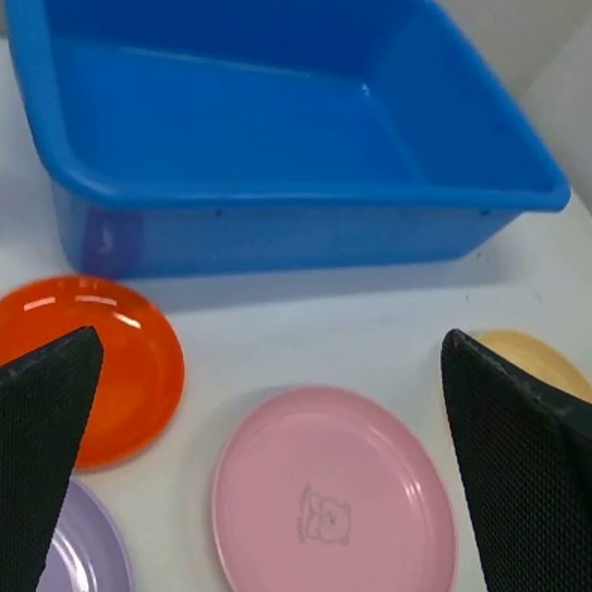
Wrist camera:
### Does reaching the orange plate at x=143, y=372 mean moving the hand left or right?
Left.

### How far must the fingertips go to be at the lavender plate at x=86, y=588? No need to be exact.
29 centimetres.

### Robot, how far forward along the approach axis is the orange plate at x=143, y=372 from your fingertips? No need to be exact.
14 centimetres.

